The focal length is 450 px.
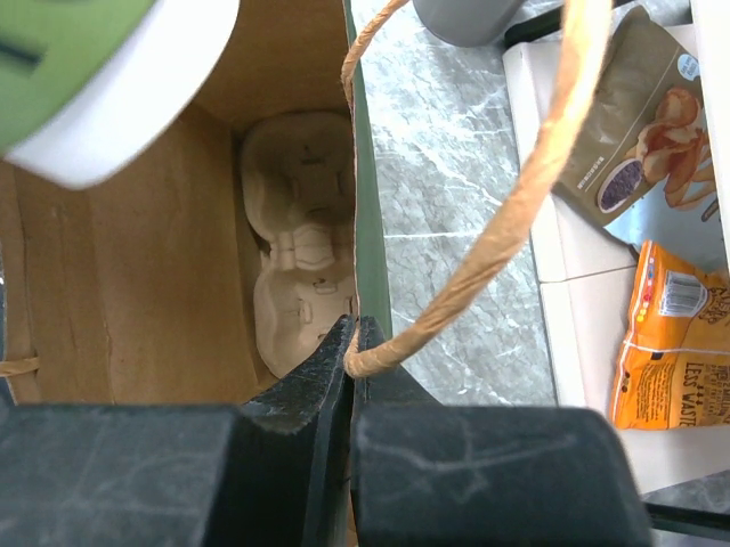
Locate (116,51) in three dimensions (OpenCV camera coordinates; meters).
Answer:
(-0.042, -0.035, 0.072)

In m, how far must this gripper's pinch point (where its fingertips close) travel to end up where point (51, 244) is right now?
0.123

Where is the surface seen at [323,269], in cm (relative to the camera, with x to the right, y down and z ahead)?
(-4.1, -0.1, 36.5)

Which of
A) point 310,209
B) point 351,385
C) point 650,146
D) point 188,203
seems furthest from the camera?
point 650,146

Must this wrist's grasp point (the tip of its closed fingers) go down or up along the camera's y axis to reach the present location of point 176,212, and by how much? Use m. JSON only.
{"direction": "up", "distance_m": 0.052}

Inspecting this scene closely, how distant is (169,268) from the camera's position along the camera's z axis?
243mm

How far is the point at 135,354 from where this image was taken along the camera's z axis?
20.6 centimetres

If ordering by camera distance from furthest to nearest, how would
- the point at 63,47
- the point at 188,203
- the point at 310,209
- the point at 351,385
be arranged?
the point at 310,209 > the point at 188,203 > the point at 351,385 > the point at 63,47

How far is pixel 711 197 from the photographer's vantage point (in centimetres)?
42.1

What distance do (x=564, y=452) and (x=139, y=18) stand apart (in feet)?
0.277

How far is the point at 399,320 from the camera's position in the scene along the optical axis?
42.8 centimetres

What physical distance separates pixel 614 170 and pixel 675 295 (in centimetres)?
12.1

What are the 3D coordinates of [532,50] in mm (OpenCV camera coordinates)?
(150, -208, 421)

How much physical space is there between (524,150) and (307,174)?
21.6 cm

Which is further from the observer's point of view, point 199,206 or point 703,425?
point 703,425

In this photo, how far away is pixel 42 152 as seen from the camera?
8.2 cm

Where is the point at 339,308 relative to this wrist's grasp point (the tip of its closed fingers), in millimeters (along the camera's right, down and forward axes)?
(-23, 12, 216)

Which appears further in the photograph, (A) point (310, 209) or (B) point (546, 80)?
(B) point (546, 80)

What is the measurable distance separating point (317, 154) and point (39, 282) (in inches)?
9.06

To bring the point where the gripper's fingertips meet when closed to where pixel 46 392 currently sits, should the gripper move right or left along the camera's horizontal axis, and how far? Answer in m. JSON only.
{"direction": "left", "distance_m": 0.111}

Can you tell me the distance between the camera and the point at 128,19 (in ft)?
0.233

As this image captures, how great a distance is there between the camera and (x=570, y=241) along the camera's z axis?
1.412 ft

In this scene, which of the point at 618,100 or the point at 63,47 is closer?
the point at 63,47

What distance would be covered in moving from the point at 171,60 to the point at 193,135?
0.229 meters

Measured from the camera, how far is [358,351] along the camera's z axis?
10.9cm

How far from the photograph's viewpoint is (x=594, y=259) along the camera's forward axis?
435 mm

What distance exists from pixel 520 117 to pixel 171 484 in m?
0.458
